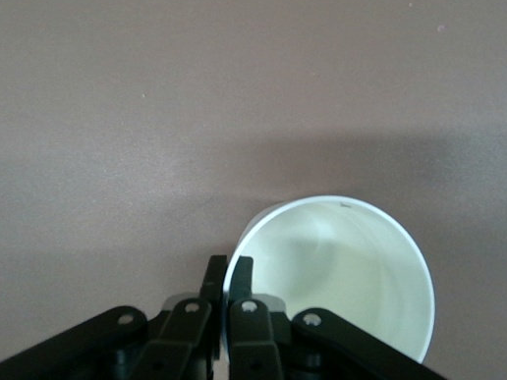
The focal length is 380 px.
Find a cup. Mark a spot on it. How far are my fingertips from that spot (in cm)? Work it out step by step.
Where the fingertips would meet: pixel (229, 292), depth ~ 16.4 cm
Cup: pixel (332, 252), depth ~ 19.9 cm
Forward = object depth - fingertip depth = 19.9 - 16.4 = 3.5 cm
Right of the fingertips ~ 5.2 cm
Down from the fingertips ~ -0.8 cm
Distance = sqrt(forward**2 + right**2 + down**2) = sqrt(3.5**2 + 5.2**2 + (-0.8)**2) = 6.3 cm
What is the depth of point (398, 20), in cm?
22.1
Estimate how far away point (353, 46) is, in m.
0.22
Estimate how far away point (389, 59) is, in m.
0.22
